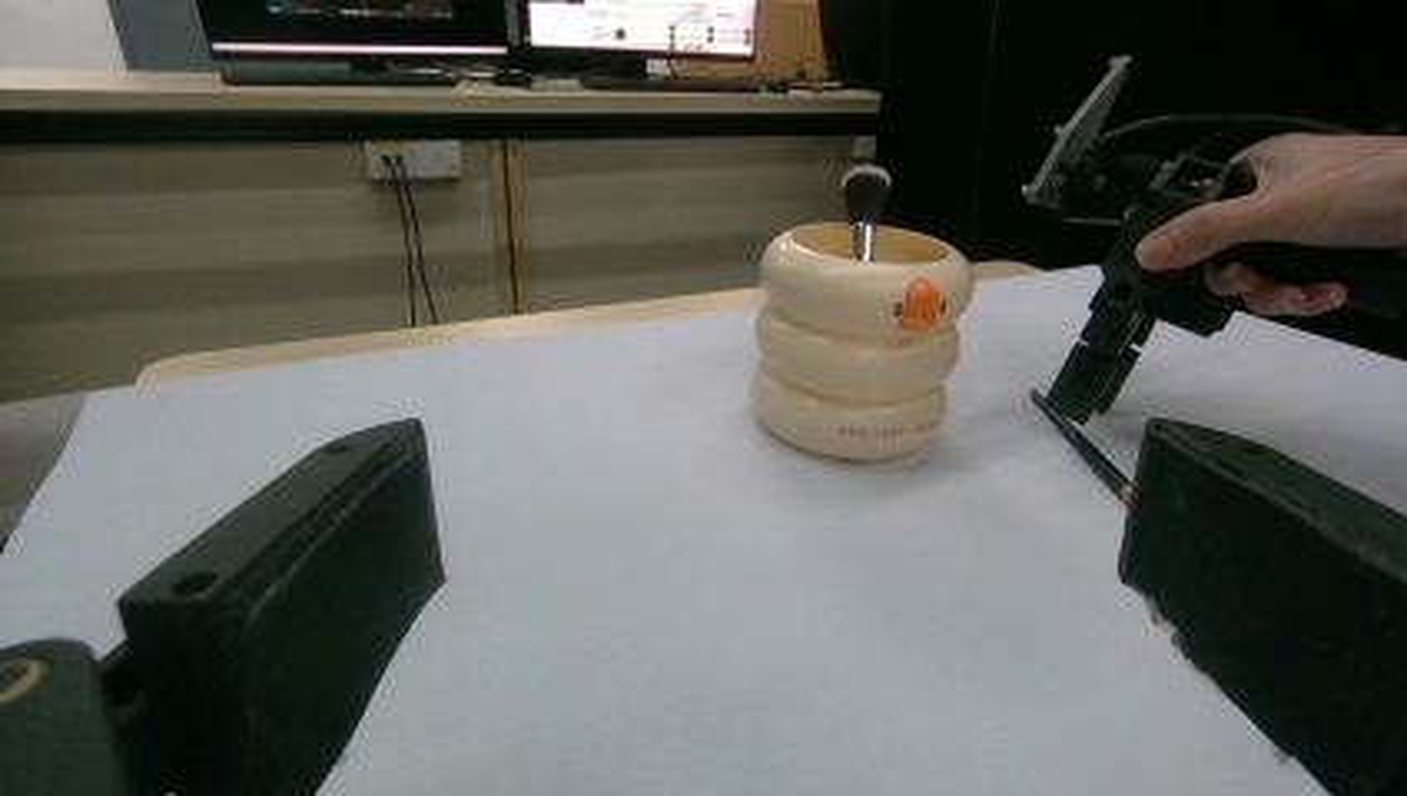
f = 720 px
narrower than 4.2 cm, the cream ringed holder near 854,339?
No.
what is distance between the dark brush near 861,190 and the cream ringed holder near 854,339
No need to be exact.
Approx. 9 cm.
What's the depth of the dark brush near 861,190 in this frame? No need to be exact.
Approx. 37 cm.
